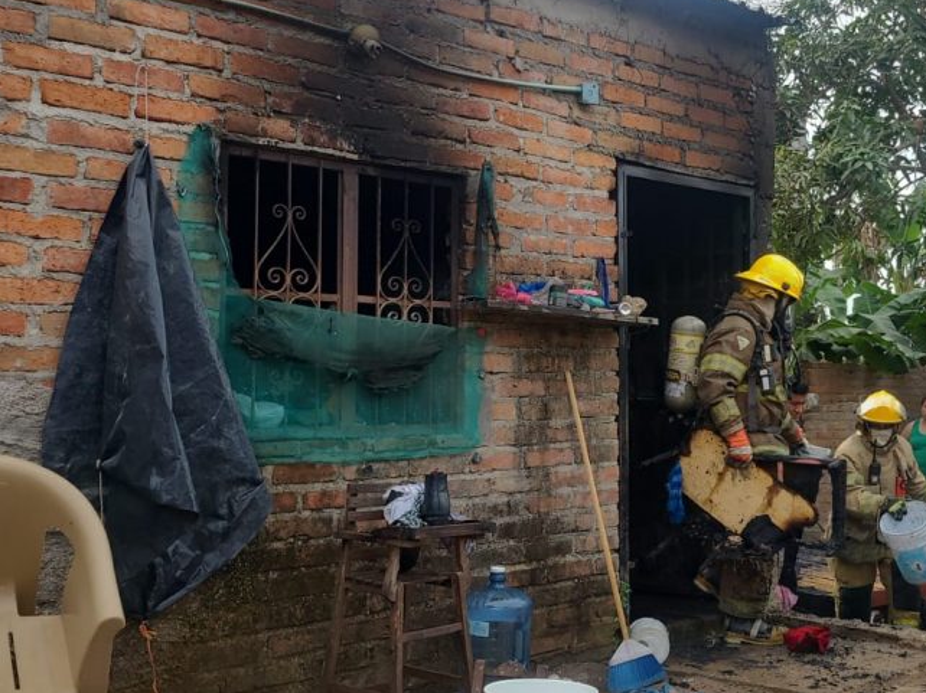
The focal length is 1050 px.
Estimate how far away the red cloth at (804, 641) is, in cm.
612.5
